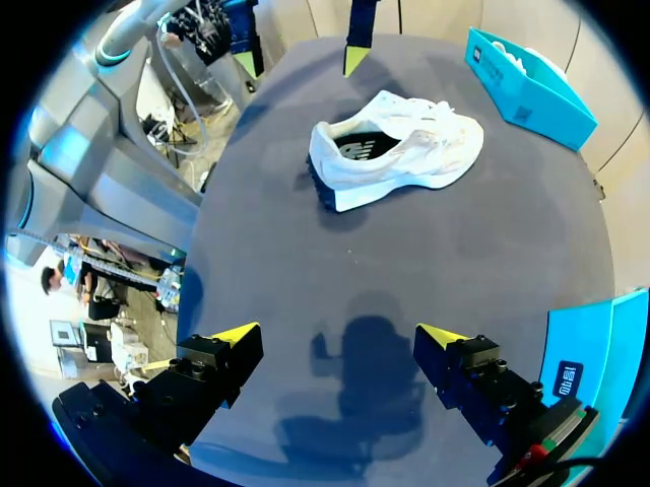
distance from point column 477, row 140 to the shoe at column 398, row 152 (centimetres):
16
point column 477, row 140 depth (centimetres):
25
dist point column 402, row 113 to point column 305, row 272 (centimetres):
26
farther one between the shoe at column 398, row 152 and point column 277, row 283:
point column 277, row 283
